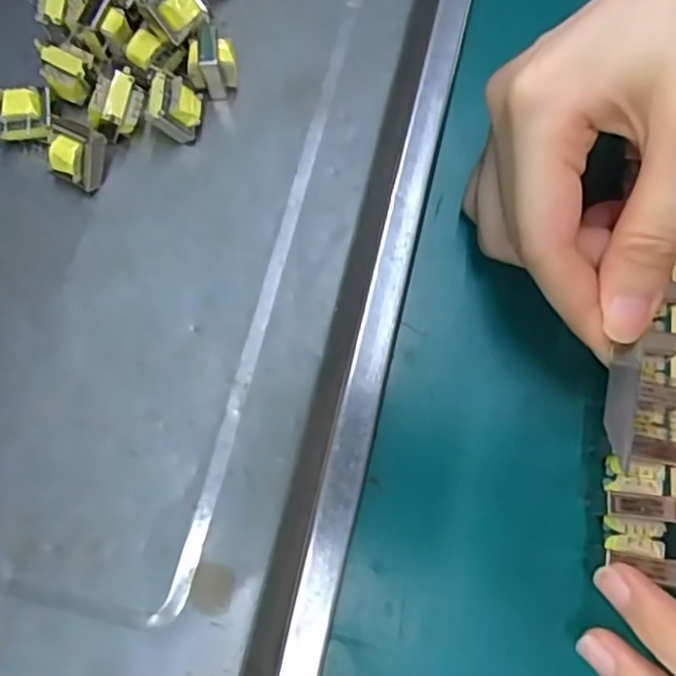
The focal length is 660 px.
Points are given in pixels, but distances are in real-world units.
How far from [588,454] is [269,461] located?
103 millimetres

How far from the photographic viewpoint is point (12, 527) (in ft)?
0.691

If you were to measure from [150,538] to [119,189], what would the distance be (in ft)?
0.401

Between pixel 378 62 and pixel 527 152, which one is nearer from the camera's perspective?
pixel 527 152

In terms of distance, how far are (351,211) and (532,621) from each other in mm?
146

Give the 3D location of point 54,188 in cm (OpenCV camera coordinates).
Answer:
(-10.2, -5.4, 23.9)

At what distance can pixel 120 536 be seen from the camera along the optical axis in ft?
0.682

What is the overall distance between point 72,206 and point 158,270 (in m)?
0.040

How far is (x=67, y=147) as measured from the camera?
22.5 cm

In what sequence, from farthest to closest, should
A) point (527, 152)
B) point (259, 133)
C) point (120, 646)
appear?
point (259, 133)
point (120, 646)
point (527, 152)

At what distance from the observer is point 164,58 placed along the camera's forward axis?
9.44 inches

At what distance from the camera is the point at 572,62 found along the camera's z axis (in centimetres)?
16.7

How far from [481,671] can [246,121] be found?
8.01 inches

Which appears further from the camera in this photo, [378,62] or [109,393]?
[378,62]

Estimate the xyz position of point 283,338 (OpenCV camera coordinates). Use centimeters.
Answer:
(-1.8, 0.0, 22.3)

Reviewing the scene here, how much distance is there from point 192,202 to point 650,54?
0.155 m

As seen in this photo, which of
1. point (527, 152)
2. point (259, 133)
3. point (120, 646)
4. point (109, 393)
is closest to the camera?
point (527, 152)

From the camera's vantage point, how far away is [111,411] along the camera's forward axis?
0.219 meters

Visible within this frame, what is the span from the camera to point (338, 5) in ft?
0.855

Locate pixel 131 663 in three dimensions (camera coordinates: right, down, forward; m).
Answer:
(-0.059, 0.094, 0.196)

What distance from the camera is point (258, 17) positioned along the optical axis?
0.261 meters

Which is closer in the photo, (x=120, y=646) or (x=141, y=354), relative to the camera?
(x=120, y=646)

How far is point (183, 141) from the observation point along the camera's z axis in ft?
0.800
